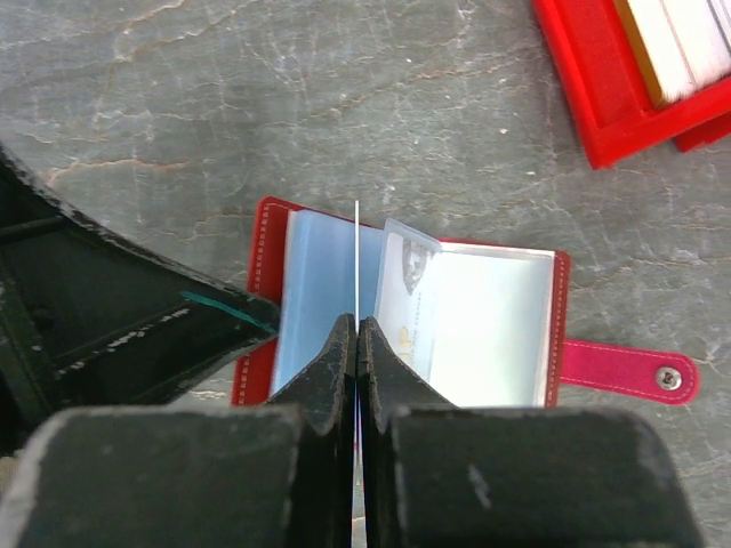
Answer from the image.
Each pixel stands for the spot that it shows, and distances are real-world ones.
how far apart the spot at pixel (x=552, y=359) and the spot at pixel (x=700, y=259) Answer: 9.0 centimeters
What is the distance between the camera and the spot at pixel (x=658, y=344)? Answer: 21.2 centimeters
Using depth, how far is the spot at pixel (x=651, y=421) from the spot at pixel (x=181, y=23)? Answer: 32.3 centimeters
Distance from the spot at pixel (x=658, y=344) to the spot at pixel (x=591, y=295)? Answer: 3.8 centimeters
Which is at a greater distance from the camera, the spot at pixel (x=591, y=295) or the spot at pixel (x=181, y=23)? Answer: the spot at pixel (x=181, y=23)
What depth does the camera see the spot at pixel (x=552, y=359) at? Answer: 20.5 centimeters
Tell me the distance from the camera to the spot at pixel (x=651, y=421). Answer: 20.9 centimeters
